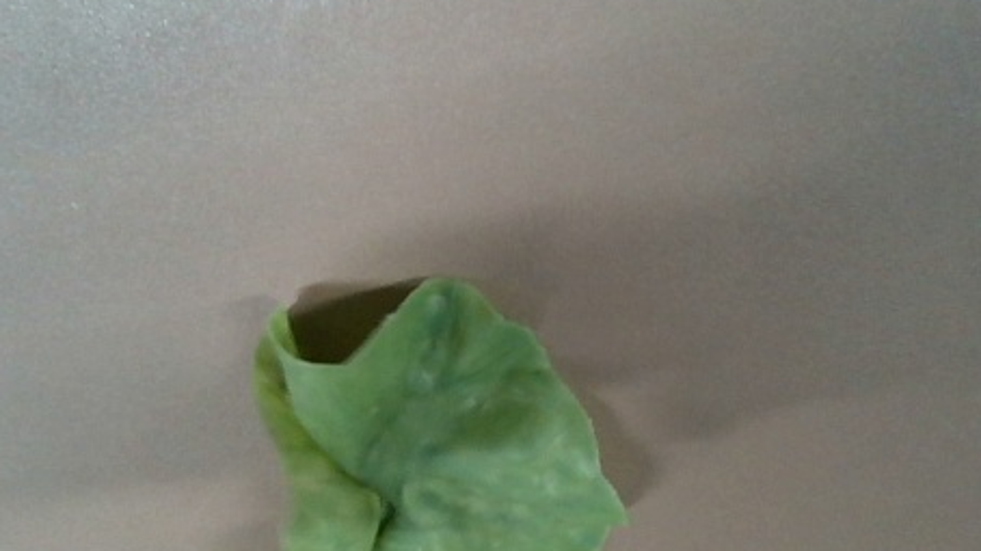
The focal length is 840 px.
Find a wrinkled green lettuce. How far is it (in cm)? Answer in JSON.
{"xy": [439, 452], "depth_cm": 19.0}
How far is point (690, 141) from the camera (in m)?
0.177
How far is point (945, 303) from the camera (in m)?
0.190
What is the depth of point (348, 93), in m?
0.177
